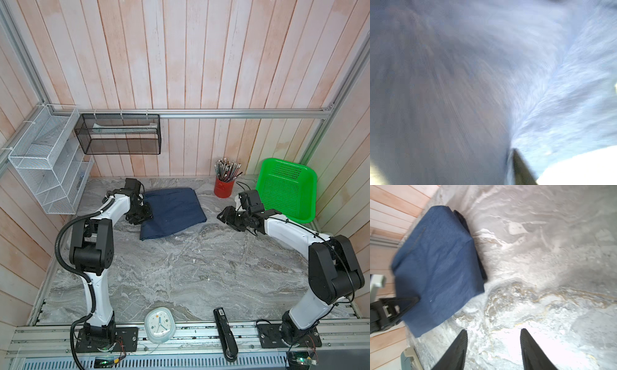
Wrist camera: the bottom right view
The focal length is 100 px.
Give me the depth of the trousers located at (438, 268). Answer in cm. 24.9 centimetres
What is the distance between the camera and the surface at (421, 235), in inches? 10.5 inches
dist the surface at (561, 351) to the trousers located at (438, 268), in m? 0.275 metres
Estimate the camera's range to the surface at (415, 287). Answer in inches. 11.5 inches
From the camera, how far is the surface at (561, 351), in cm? 14.6 centimetres
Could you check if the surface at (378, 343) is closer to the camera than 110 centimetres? Yes
